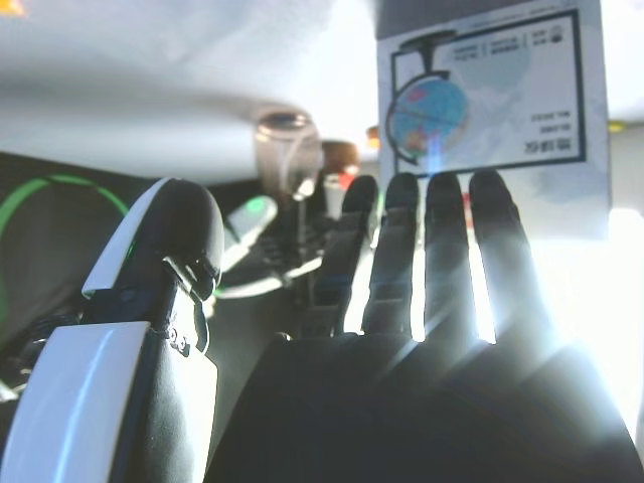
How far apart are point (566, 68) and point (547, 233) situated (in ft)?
0.359

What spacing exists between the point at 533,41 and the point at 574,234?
0.133 m

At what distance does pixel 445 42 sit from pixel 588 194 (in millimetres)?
146

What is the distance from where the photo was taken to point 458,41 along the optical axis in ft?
0.738

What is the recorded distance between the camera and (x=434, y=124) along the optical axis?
233 mm

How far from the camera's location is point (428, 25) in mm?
231

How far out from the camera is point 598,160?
0.197m

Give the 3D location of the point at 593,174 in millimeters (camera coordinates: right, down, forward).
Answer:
(161, -45, 198)

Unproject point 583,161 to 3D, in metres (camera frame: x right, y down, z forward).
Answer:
(0.156, -0.054, 0.199)

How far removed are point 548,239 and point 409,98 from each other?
0.143m

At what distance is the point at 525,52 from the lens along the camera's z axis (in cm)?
20.9

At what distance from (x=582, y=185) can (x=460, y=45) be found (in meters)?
0.129

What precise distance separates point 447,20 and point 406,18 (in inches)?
1.21

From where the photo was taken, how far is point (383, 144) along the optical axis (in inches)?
9.77

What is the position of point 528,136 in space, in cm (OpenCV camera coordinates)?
(12.6, -7.3, 21.1)

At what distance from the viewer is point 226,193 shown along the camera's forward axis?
0.837 meters

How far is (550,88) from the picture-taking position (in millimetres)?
205

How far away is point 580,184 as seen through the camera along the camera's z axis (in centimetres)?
20.1
